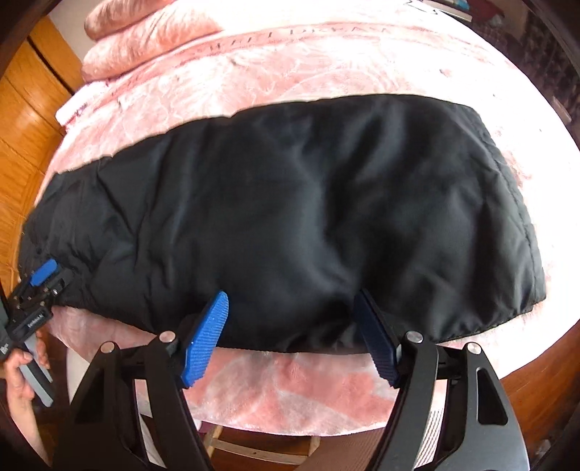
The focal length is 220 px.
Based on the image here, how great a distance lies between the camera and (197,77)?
0.861 ft

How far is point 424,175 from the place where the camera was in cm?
11.8

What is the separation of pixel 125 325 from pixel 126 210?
103 millimetres

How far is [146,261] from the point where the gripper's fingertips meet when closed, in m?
0.102

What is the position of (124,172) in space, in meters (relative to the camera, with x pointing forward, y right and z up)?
(0.148, -0.145, 0.057)

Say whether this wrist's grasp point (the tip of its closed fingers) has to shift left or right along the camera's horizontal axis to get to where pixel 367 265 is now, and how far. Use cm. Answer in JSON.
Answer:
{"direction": "right", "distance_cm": 4.1}

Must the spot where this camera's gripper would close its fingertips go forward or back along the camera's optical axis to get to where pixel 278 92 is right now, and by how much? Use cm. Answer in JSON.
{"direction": "forward", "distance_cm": 8.4}

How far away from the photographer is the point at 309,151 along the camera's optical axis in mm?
131

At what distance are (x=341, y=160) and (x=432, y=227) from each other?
0.223 ft

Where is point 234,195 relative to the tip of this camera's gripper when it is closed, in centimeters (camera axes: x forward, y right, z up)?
(0.0, -3.5, 6.2)

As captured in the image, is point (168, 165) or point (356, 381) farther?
point (168, 165)

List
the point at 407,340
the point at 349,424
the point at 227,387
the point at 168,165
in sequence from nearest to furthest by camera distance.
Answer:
the point at 407,340
the point at 349,424
the point at 227,387
the point at 168,165

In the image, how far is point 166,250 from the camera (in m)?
0.128

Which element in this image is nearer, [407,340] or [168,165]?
[407,340]

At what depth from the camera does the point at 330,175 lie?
0.419 feet

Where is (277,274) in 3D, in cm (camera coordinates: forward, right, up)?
(11.7, -0.7, -1.9)

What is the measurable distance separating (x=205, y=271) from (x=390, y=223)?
4.27 inches

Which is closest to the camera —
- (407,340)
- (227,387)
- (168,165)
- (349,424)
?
(407,340)

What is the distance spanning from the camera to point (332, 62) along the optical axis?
8.75 inches

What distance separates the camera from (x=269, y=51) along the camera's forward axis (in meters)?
0.258

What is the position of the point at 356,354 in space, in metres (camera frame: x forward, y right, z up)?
(0.116, 0.040, -0.070)

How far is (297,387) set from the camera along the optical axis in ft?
0.374

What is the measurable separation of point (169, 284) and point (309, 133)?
0.133 m

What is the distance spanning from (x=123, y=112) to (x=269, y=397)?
0.501 metres

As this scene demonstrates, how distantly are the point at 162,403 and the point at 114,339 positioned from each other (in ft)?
0.589

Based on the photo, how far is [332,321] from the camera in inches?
4.35

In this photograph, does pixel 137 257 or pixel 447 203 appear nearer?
pixel 447 203
